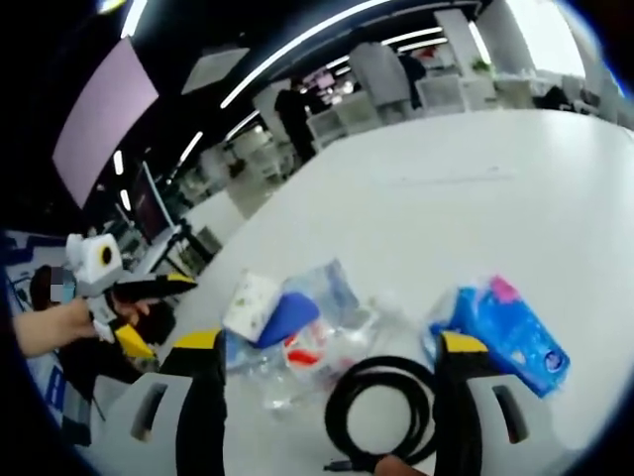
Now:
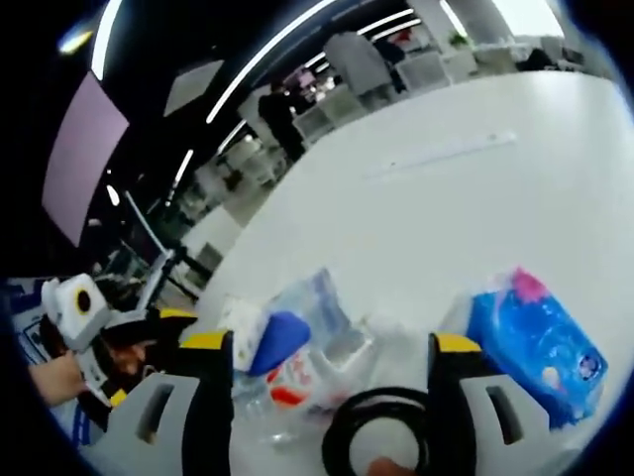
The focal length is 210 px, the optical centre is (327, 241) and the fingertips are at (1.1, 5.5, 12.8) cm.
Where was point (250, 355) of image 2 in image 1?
[260, 327]
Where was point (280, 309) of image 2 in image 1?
[291, 291]
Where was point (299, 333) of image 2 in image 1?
[308, 312]
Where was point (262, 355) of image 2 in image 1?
[271, 329]
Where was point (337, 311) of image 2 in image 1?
[347, 294]
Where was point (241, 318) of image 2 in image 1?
[259, 292]
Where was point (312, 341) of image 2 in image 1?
[321, 318]
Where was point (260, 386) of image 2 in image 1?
[267, 355]
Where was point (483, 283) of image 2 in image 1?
[468, 282]
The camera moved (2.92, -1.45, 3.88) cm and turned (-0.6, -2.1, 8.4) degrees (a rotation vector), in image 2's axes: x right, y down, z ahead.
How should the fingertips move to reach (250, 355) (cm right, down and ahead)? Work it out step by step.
Same point in image 1: (260, 327)
Lens distortion: too large to triangulate
Estimated depth ≈ 19.8 cm
Right of the camera ≈ -8.6 cm
Down from the camera ≈ 12.7 cm
From the fingertips = (right, down, depth) - fingertips = (-8.6, 12.7, 19.8) - (1.1, 5.5, 12.8) = (-9.7, 7.2, 7.0) cm
If I closed now, would that point be between the fingertips? no
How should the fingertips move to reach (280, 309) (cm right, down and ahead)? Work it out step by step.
Same point in image 1: (291, 291)
Lens distortion: small
Corrected for the turn = (291, 291) rotated by (0.6, 2.1, -8.4) degrees = (306, 293)
Disparity in x = 306 - 280 = 26 px
Pixels from centre = 306 - 327 = -21 px
Depth = (focal length · move right - pixels from centre · move ahead) / disparity = (210 · 2.92 - (-21) · 3.88) / 26 = (613.2 - (-81.48)) / 26 = 694.68 / 26 = 26.7 cm
Right of the camera ≈ -6.2 cm
Down from the camera ≈ 9.1 cm
From the fingertips = (right, down, depth) - fingertips = (-6.2, 9.1, 26.7) - (1.1, 5.5, 12.8) = (-7.3, 3.6, 13.9) cm
If I closed now, would that point be between the fingertips? no
